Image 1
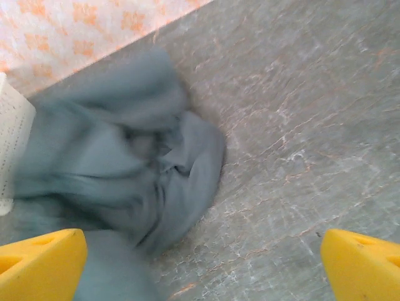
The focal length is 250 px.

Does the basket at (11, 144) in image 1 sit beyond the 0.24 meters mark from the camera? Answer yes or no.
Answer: yes
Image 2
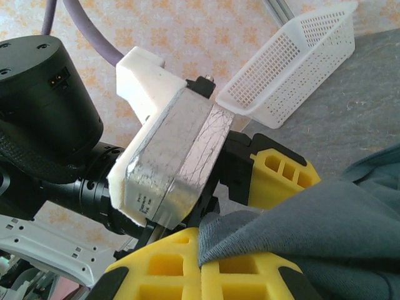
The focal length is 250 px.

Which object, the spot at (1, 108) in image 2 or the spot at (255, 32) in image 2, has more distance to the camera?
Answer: the spot at (255, 32) in image 2
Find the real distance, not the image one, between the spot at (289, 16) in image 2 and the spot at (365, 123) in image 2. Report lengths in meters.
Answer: about 0.476 meters
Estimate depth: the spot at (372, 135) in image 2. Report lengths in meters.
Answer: about 0.406 meters
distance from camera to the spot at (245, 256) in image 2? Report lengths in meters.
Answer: about 0.071 meters
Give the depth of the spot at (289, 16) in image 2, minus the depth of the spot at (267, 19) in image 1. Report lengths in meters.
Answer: 0.311 meters
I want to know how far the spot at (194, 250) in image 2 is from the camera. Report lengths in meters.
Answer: about 0.073 meters
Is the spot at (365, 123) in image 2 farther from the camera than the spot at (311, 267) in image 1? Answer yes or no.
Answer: yes
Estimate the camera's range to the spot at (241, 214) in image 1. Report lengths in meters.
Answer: about 0.338 meters
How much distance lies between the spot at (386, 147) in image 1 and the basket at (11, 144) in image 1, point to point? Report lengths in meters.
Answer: about 0.709 meters
